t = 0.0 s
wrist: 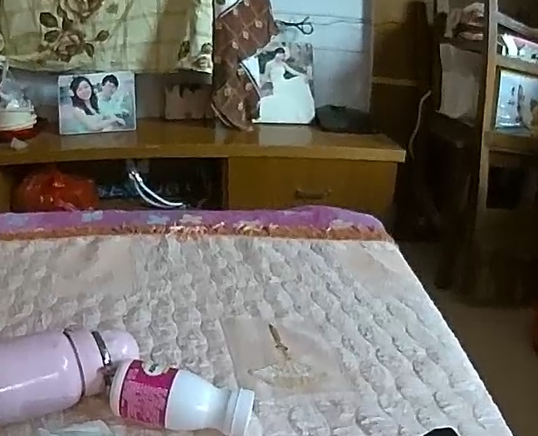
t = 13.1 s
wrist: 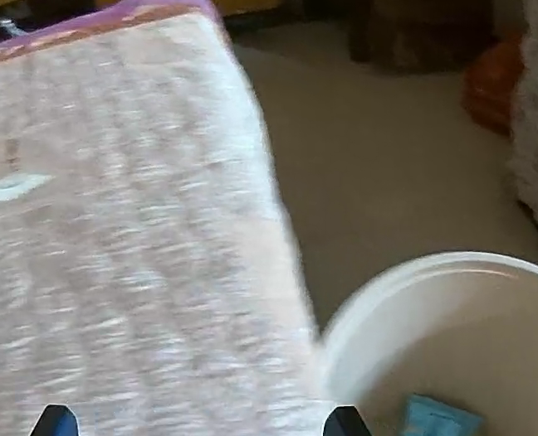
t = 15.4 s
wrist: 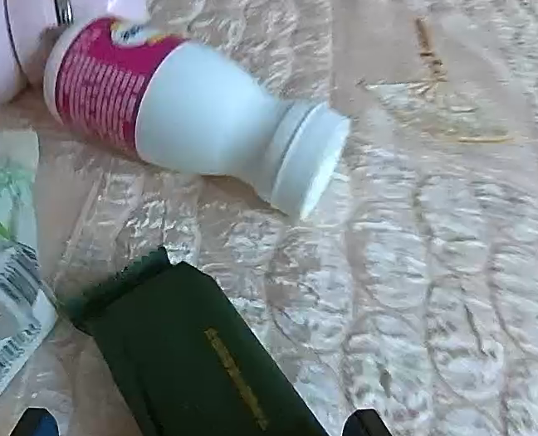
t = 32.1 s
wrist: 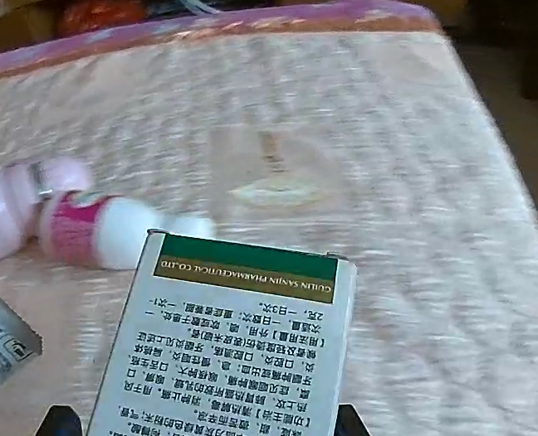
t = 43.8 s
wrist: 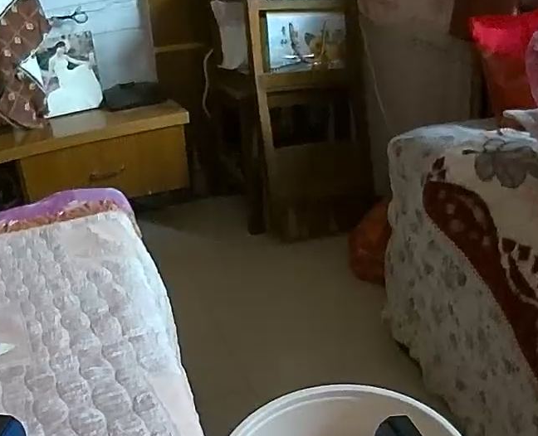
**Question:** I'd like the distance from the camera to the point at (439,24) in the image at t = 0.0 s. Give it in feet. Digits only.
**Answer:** 5.3

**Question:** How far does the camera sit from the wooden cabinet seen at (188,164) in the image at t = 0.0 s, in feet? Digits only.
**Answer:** 5.3

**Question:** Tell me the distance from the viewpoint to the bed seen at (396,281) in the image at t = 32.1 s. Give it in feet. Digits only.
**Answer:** 1.0

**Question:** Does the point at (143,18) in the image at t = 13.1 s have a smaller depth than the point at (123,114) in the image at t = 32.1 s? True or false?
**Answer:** false

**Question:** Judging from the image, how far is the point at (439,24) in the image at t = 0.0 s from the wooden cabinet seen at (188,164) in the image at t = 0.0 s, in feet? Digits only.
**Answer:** 3.2

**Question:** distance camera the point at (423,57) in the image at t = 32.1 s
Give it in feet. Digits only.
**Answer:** 1.8

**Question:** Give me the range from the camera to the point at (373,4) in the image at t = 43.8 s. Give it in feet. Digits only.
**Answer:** 5.1

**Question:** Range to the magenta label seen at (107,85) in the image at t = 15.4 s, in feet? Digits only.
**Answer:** 0.5

